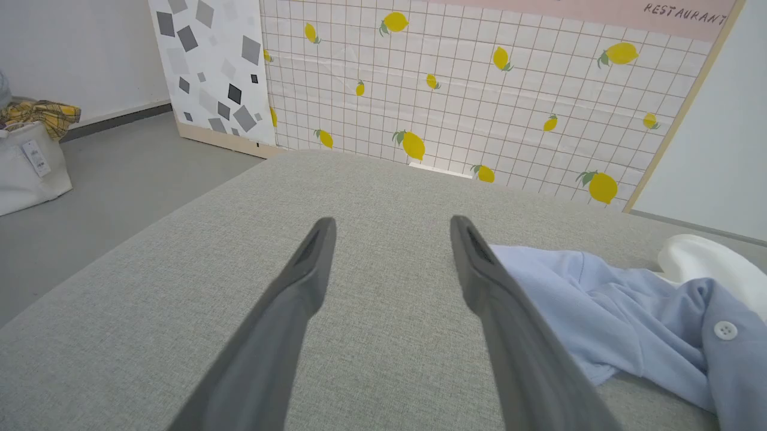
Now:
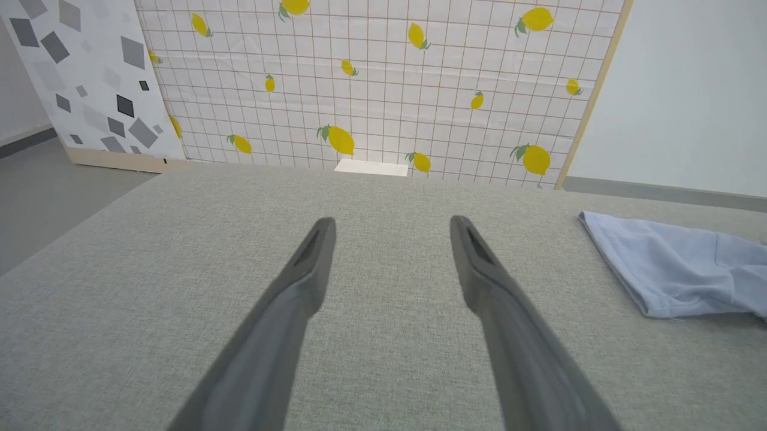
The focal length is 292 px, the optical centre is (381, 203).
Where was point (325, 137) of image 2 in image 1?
[399, 141]
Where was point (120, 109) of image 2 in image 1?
[230, 96]
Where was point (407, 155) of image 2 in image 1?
[473, 167]
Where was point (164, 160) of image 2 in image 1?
[257, 144]
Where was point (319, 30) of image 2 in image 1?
[412, 47]
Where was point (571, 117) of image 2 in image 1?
[644, 150]
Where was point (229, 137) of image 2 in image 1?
[316, 131]
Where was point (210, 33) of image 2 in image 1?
[317, 41]
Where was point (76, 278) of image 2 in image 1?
[246, 214]
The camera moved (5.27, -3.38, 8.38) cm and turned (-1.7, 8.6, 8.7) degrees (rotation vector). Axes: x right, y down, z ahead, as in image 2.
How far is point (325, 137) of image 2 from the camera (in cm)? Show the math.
Match in image 1: (399, 141)
Lens distortion: small
Corrected for the turn = (399, 141) rotated by (1.7, -8.6, -8.7) degrees = (345, 133)
Shift in x = 345 - 325 = 20 px
Pixels from centre = 345 - 381 = -36 px
Depth = (focal length · move right - pixels from centre · move ahead) / shift = (292 · 5.27 - (-36) · 8.38) / 20 = (1538.84 - (-301.68)) / 20 = 1840.52 / 20 = 92.0 cm
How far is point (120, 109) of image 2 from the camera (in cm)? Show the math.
Match in image 1: (230, 96)
Lens distortion: too large to triangulate
Depth by eye ≈ 94.5 cm
